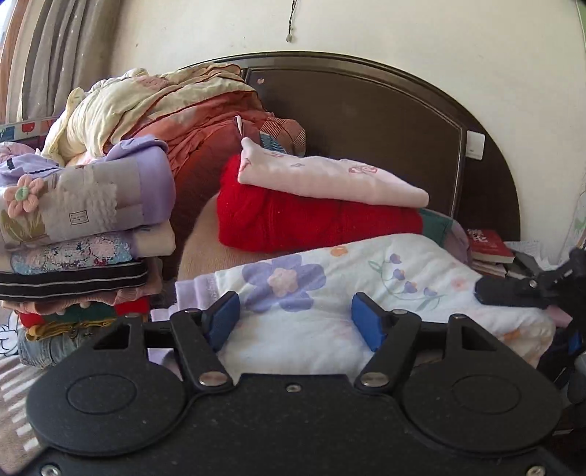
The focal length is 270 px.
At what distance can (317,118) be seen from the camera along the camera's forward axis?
31.88 inches

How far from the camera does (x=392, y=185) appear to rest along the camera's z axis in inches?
8.77

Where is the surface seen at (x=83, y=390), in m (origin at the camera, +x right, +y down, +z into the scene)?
(-0.053, 0.039, 0.045)

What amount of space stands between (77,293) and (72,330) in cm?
6.8

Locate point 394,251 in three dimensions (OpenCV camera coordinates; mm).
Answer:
(64, 10, 167)

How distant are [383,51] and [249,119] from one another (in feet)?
1.723

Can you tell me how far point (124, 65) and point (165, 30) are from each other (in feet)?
1.278

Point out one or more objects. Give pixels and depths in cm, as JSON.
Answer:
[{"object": "red garment", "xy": [311, 219], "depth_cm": 21.3}, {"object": "dark headboard", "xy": [385, 117], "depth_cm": 72.1}]

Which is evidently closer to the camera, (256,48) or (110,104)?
(110,104)

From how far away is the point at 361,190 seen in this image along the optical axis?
0.697ft

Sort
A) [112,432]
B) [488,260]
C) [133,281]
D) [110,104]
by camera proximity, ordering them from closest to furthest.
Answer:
[112,432]
[133,281]
[110,104]
[488,260]

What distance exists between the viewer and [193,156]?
0.500 metres

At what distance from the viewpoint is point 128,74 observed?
2.040ft

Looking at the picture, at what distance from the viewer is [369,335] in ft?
0.356

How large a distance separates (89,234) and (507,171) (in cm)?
101.3

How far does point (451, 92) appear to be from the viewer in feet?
2.245

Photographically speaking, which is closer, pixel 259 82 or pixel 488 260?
pixel 488 260

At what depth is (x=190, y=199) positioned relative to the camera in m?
0.467
